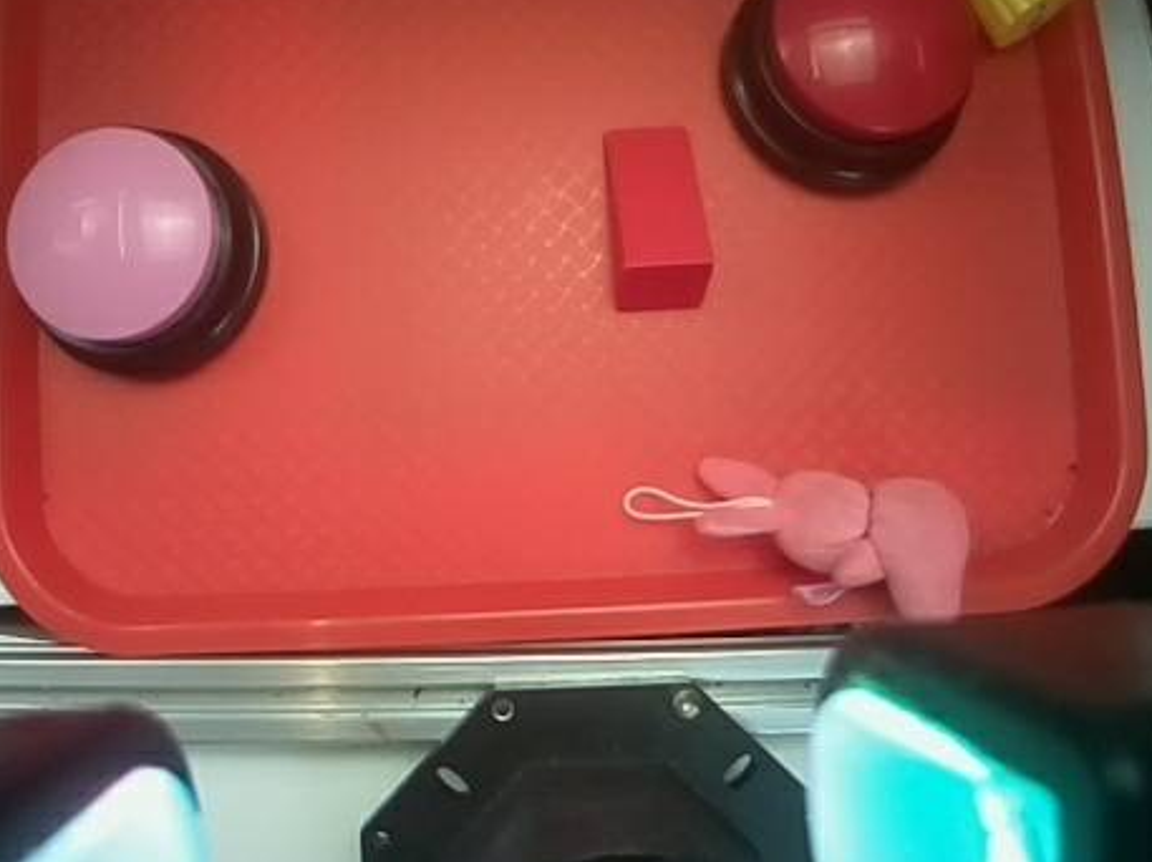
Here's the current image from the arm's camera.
To switch this shot from landscape to portrait, suppose you rotate it a quarter turn to the right, clockwise. Would the small red wedge block at (x=654, y=218) then sit above or below the pink button at (x=127, y=243)? Answer in JSON. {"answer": "below"}
Placing a thin print of this photo face up on a lightbox and looking down, which side would the pink plush toy appear on: right or left? Answer in JSON. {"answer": "right"}
Reading the photo row by row from the bottom, which of the red button at (x=855, y=54) or the pink plush toy would you reach first? Answer in JSON. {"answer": "the pink plush toy"}
Measuring distance in pixels from the image's bottom edge, which of the red button at (x=855, y=54) or the pink button at (x=127, y=243) is farther? Answer in JSON. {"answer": "the red button"}
If the small red wedge block at (x=654, y=218) is nudged a bit to the right in the camera view, does the horizontal gap between it and the pink plush toy shrink? Answer in JSON. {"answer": "yes"}
